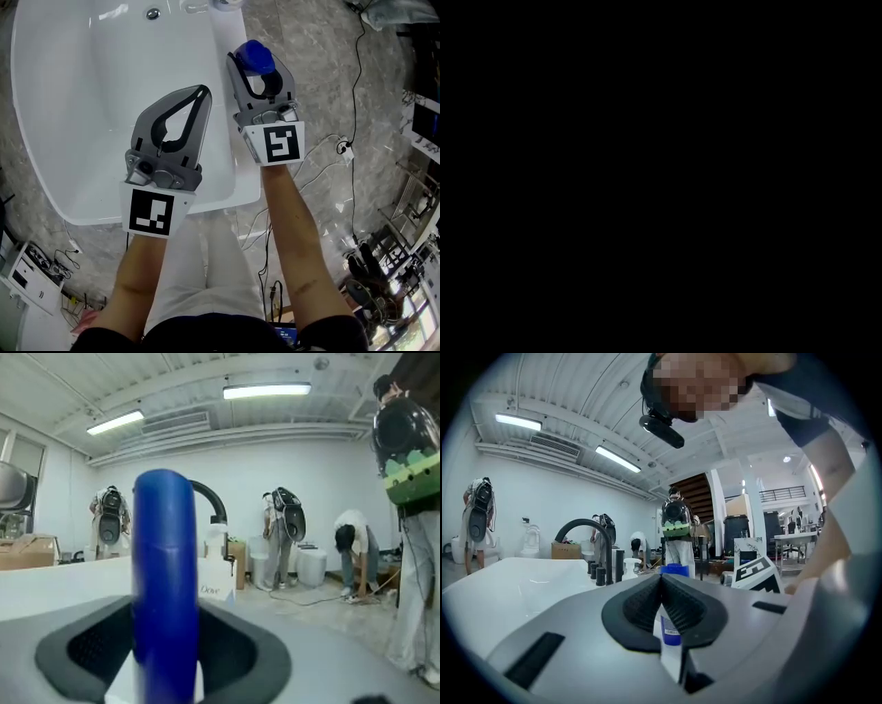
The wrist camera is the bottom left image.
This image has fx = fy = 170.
1. Work out how far the spot at pixel (62,479) is from the spot at pixel (301,394). [feet] Use a full sentence.
From the spot at pixel (62,479) to the spot at pixel (301,394) it is 15.0 feet.
2. Between the spot at pixel (16,532) and the spot at pixel (86,507), which is further from where the shot was taken? Use a full sentence.
Ranking the spot at pixel (86,507) and the spot at pixel (16,532) by depth, the farther comes out as the spot at pixel (86,507).
3. Estimate the real-world distance between the spot at pixel (16,532) and the spot at pixel (68,412). [feet] Use a full sentence.
The actual distance between the spot at pixel (16,532) and the spot at pixel (68,412) is close to 7.6 feet.
4. Give me the difference in range between the spot at pixel (83,501) and the spot at pixel (62,479), the first being farther. [feet] Use a full sentence.
The spot at pixel (83,501) sits deeper in the scene than the spot at pixel (62,479), by 1.9 feet.
5. What's the distance to the spot at pixel (113,441) from the camera position? [feet] Use a full sentence.
The spot at pixel (113,441) sits 9.1 feet from the camera.
